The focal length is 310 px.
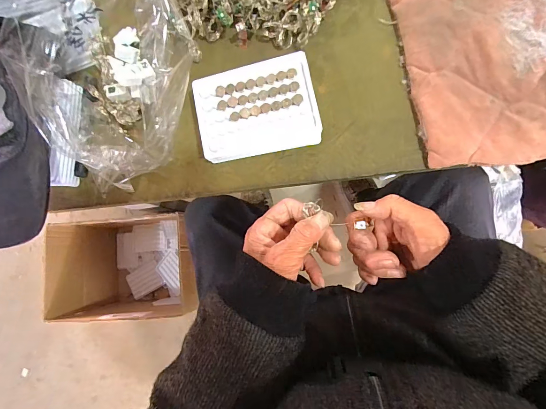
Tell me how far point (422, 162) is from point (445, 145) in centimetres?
2.7

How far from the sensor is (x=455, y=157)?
32.1 cm

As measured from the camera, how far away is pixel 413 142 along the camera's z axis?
1.106 feet

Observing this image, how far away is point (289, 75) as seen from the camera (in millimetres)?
331

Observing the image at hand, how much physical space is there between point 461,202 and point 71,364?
4.728 ft

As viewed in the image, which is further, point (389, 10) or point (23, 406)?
point (23, 406)

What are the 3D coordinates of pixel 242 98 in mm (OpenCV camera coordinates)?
(-33, -115, 334)

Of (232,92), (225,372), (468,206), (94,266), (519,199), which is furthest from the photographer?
(94,266)

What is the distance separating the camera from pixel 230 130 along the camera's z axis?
0.34 m

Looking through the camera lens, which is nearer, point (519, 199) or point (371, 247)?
point (371, 247)

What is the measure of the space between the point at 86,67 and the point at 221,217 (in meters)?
0.30

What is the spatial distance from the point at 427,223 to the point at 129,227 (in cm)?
107.8

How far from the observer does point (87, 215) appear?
1.19 metres

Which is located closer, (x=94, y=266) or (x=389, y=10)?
(x=389, y=10)

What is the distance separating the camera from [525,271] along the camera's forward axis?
24.0 centimetres

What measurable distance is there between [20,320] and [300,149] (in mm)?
1472

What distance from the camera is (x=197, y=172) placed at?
372mm

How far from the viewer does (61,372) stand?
3.980 ft

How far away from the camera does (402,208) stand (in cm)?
26.2

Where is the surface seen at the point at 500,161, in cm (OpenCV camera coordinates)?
(23.1, -4.4, 31.3)

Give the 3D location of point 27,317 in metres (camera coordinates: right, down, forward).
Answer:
(-1.001, 0.460, 1.255)

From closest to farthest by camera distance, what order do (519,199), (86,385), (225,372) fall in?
(225,372)
(519,199)
(86,385)

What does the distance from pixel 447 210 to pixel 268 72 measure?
0.37 meters
